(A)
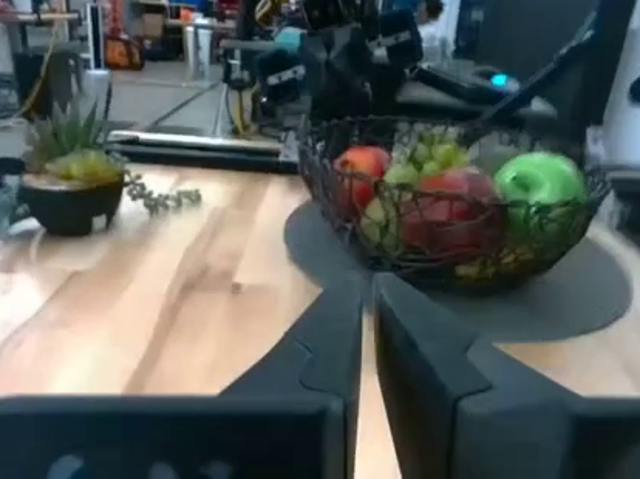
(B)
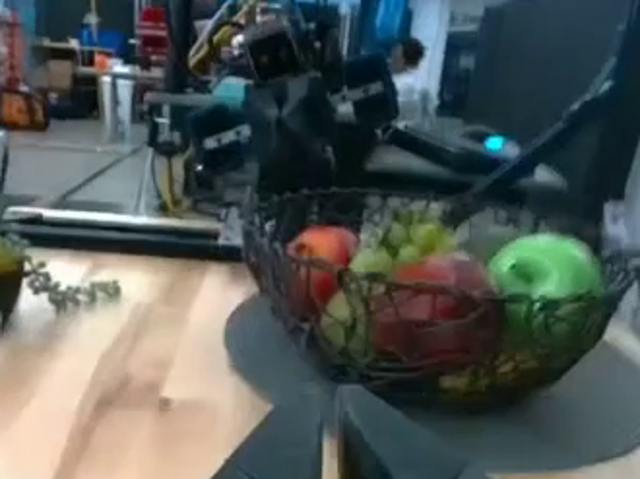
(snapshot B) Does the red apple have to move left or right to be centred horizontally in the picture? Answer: Left
